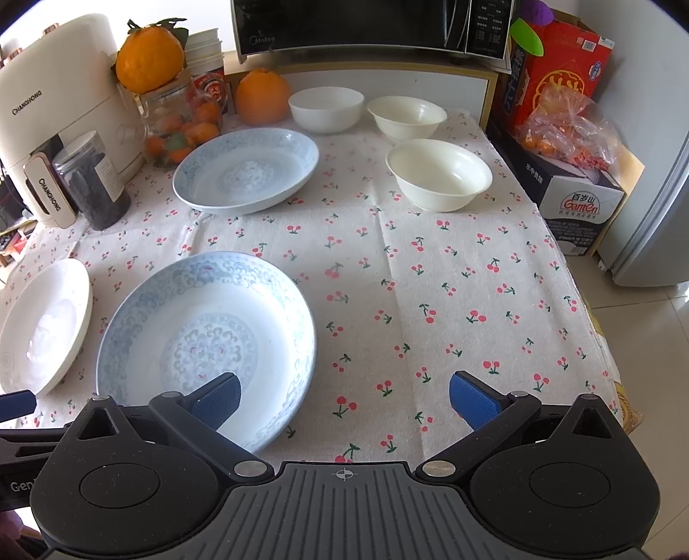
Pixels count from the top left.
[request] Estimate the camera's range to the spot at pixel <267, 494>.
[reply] Maybe 4.9 cm.
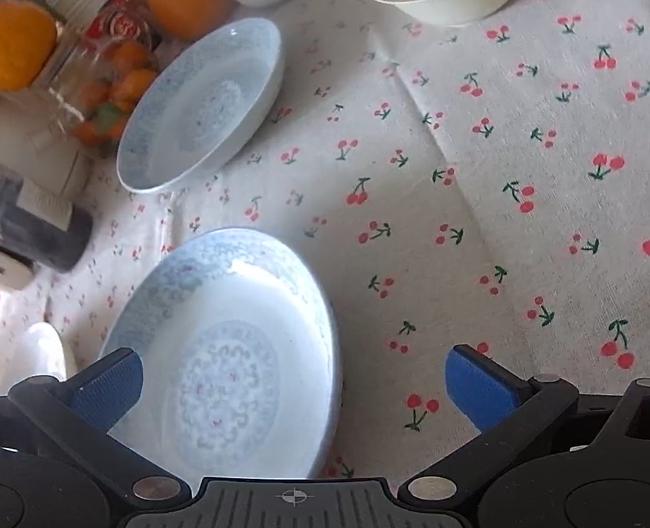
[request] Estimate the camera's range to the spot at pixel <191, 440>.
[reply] Maybe 22.9 cm.
